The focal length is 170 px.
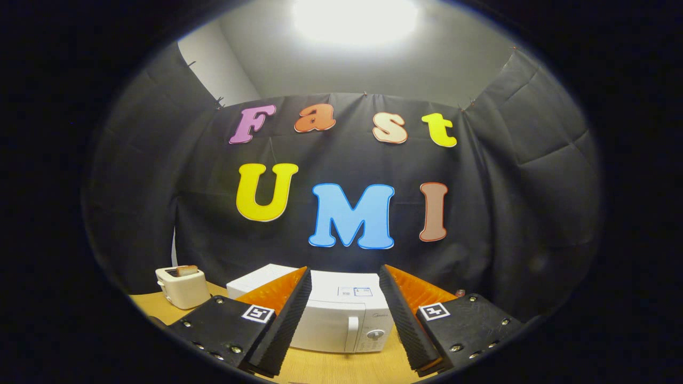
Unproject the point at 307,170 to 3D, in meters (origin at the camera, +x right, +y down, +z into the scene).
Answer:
(-0.166, -0.136, 0.722)

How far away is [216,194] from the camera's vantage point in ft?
2.22

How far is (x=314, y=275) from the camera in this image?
0.49m

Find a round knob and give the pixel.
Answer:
(374, 335)

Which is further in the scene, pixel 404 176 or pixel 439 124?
pixel 439 124

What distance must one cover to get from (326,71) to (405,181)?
1.87 metres

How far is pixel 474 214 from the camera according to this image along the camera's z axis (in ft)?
2.17

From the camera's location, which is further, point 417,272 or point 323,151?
point 323,151

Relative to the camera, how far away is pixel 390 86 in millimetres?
1628

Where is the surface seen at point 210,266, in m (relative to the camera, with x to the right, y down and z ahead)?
(-0.670, 0.383, 0.603)

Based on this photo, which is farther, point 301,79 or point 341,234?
point 301,79

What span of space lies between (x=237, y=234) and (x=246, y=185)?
0.842ft

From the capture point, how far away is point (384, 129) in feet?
2.59

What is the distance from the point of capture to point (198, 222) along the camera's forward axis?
0.64 metres

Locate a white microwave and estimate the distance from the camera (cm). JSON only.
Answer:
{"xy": [341, 315], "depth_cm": 29.3}

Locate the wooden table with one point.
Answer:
(325, 368)

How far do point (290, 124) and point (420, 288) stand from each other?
945 mm

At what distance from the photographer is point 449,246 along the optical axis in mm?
646

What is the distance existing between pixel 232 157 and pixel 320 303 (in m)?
0.85

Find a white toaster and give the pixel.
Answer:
[182,288]

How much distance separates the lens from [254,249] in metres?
0.64

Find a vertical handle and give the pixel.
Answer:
[351,334]
